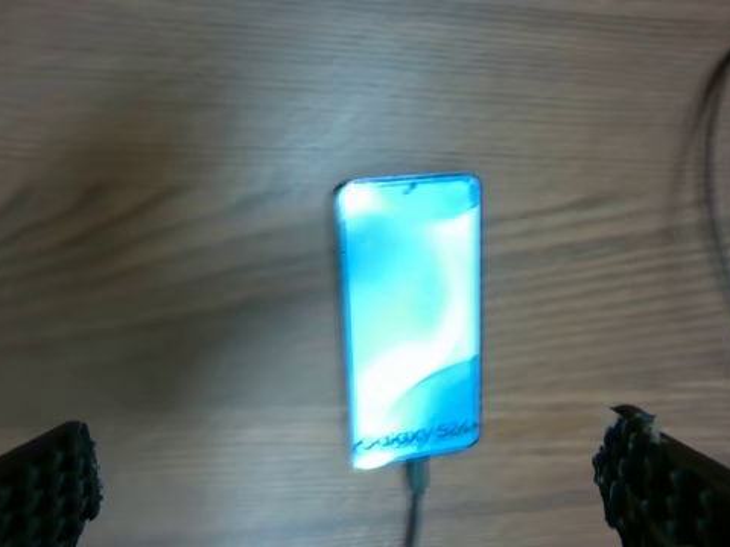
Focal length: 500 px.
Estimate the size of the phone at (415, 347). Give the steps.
Real size ≈ 15.8 cm
Edge pixels: (406, 175), (422, 455)
Size in the image = √((422 - 406)² + (455 - 175)²) = 280 px
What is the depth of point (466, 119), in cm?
25.5
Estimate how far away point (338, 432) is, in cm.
28.0
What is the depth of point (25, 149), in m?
0.222
